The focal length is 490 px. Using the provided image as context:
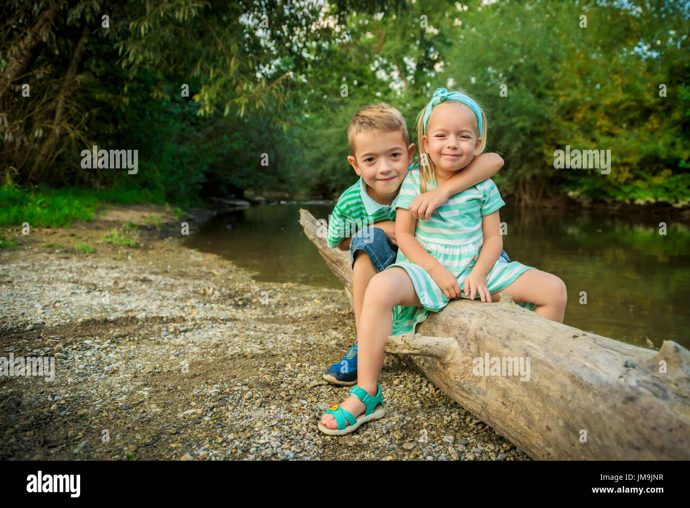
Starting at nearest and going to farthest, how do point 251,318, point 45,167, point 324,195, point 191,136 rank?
point 251,318 → point 45,167 → point 191,136 → point 324,195

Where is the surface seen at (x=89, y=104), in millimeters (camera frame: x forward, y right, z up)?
(10062, -5273, 3078)

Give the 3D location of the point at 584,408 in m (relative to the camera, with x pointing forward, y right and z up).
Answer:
(1.69, 0.83, -0.54)

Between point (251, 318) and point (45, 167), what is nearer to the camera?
point (251, 318)

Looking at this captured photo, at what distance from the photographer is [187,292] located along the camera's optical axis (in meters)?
5.10

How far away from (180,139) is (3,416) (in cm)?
1468

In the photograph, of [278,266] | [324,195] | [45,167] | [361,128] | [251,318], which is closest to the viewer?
[361,128]

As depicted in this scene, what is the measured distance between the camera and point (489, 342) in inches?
83.2

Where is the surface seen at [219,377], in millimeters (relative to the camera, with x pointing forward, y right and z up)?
(2938, -758, -745)

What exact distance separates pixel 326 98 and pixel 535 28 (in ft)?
44.6

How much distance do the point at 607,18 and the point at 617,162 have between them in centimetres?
533

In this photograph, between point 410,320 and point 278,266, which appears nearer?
point 410,320

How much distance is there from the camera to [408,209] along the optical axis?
2.55 m

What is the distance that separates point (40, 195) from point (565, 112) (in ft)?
59.1

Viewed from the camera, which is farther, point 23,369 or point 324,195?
point 324,195

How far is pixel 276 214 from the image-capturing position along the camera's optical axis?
17.5m

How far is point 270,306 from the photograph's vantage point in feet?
15.9

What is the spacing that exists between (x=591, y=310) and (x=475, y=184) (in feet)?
10.7

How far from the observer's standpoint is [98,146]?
1034 centimetres

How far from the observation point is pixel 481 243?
8.50ft

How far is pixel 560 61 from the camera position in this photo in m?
19.2

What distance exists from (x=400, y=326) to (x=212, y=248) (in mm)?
6596

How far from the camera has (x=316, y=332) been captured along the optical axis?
3.97m
